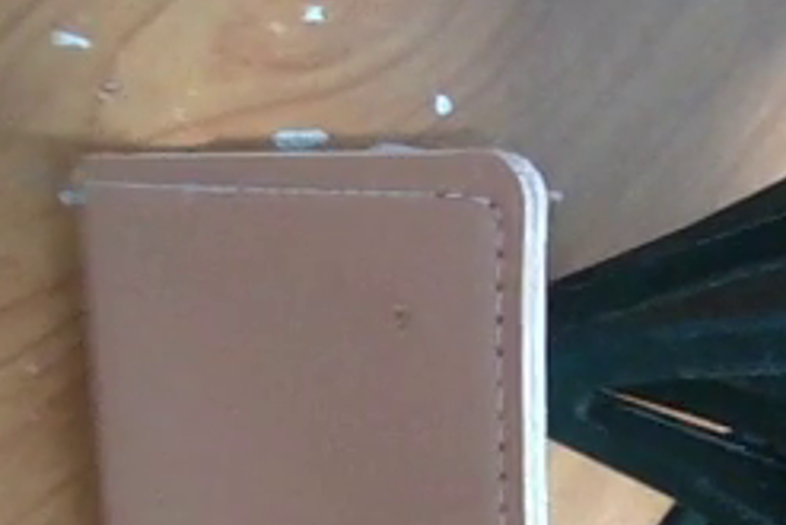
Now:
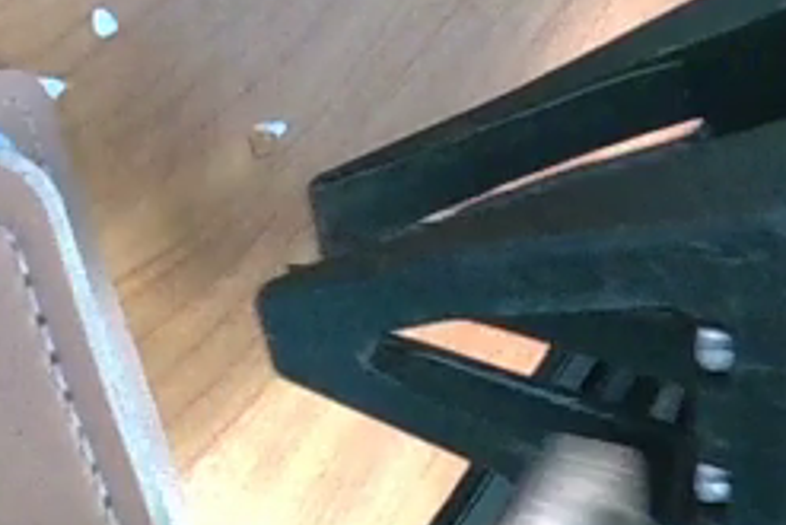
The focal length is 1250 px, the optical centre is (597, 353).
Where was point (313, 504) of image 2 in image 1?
[556, 511]
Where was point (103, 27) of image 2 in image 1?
[442, 108]
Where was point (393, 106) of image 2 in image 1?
[641, 185]
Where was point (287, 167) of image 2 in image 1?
[560, 228]
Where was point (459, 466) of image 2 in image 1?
[670, 496]
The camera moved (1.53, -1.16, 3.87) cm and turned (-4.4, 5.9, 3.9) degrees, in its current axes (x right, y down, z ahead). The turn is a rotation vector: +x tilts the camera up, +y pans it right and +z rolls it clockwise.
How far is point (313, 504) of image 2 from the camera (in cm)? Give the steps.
Match in image 1: (556, 511)
Lens distortion: small
Without the rotation = (556, 511) rotated by (4.4, -5.9, -3.9) degrees = (435, 422)
Disparity in x = 435 − 313 = 122 px
Pixels from centre = 435 − 597 = -162 px
Depth = (focal length × move right − pixels from centre × move ahead) / disparity = (1250 × 1.53 − (-162) × 3.87) / 122 = (1912.5 − (-626.94)) / 122 = 2539.44 / 122 = 20.8 cm
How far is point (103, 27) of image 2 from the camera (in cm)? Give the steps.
Match in image 1: (442, 108)
Lens distortion: small
Without the rotation = (442, 108) rotated by (4.4, -5.9, -3.9) degrees = (285, 17)
Disparity in x = 285 − 103 = 182 px
Pixels from centre = 285 − 597 = -312 px
Depth = (focal length × move right − pixels from centre × move ahead) / disparity = (1250 × 1.53 − (-312) × 3.87) / 182 = (1912.5 − (-1207.44)) / 182 = 3119.94 / 182 = 17.1 cm
